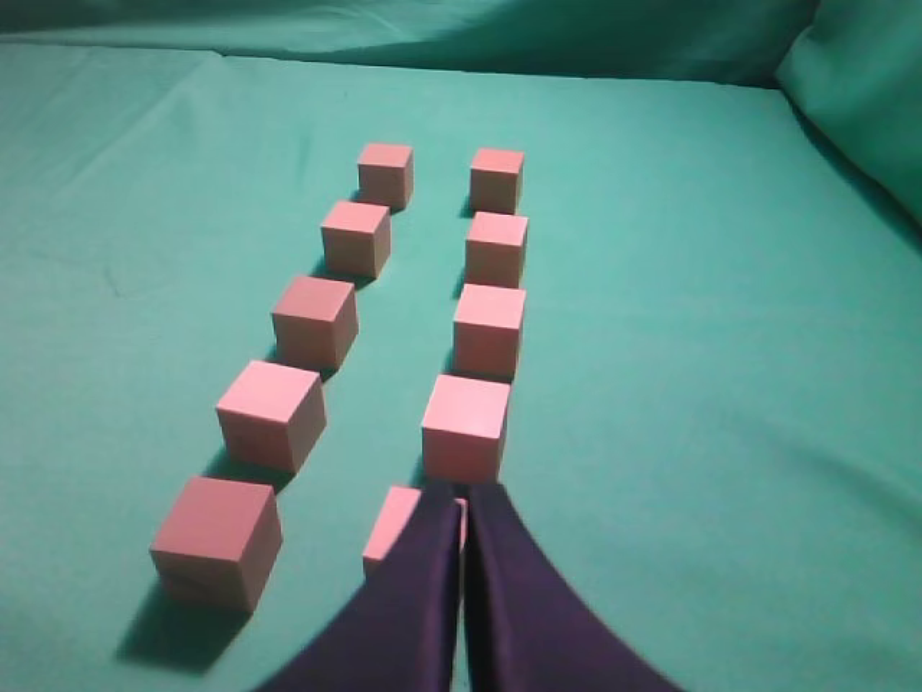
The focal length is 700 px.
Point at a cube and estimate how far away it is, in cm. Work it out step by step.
Position in the image: (216, 547)
Edges: (158, 529), (277, 552)
Size in pixels = √((277 - 158)² + (552 - 529)²) = 121 px
Actual size ≈ 4.1 cm
Depth = focal length · actual size / size in pixels = 700 · 4.1 / 121 = 23.7 cm
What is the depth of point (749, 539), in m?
0.27
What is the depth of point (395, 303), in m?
0.38
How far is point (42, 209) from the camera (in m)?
0.44
